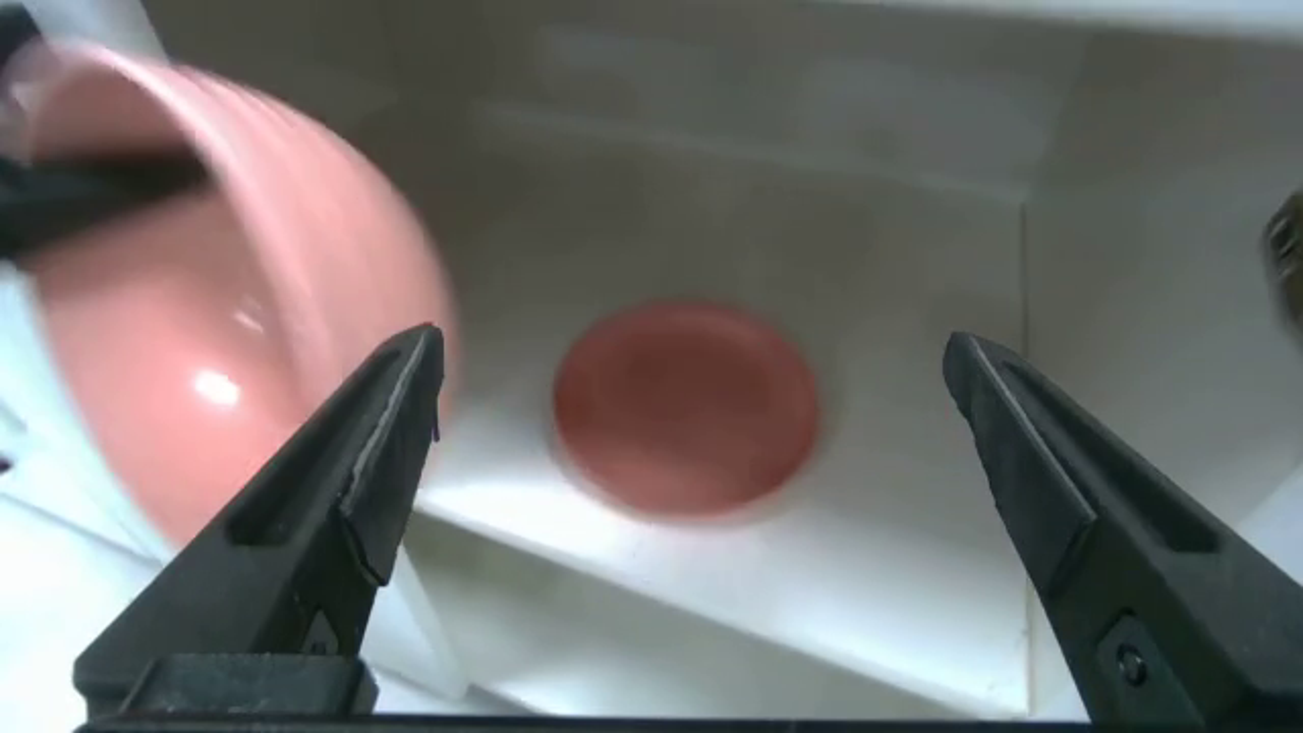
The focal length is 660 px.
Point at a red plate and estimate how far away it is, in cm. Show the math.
Position in the image: (685, 396)
Endpoints: (554, 408), (817, 408)
Span in pixels = 817 - 554 = 263 px
Actual span ~ 16.9 cm
Depth = focal length * actual span / span in pixels = 660 * 16.9 / 263 = 42.4 cm
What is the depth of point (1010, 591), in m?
0.349
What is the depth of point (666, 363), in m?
0.442
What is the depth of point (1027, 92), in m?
0.558
